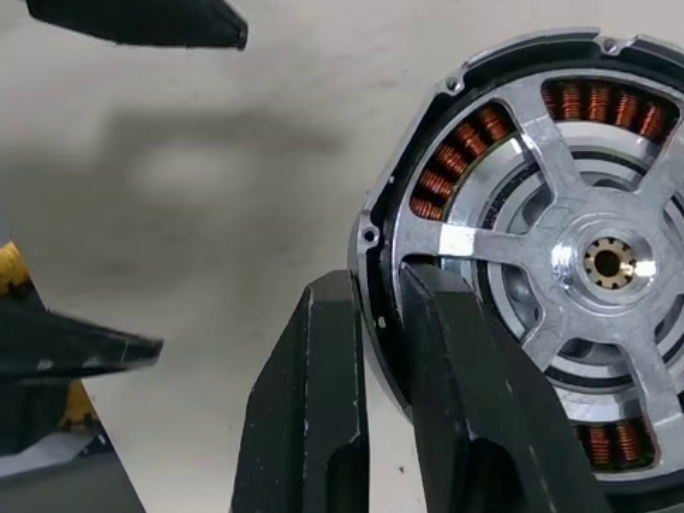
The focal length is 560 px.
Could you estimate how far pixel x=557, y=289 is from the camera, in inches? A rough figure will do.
The camera is 4 inches from pixel x=557, y=289.
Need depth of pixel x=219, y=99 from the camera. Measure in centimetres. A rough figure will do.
18 centimetres or so.
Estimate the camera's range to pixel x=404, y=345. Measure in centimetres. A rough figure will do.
The depth is 10 centimetres.
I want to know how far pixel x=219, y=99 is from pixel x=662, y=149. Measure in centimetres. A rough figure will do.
Looks like 13 centimetres.
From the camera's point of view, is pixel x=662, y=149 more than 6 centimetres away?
yes
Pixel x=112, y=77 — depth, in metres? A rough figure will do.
0.19 metres, roughly.
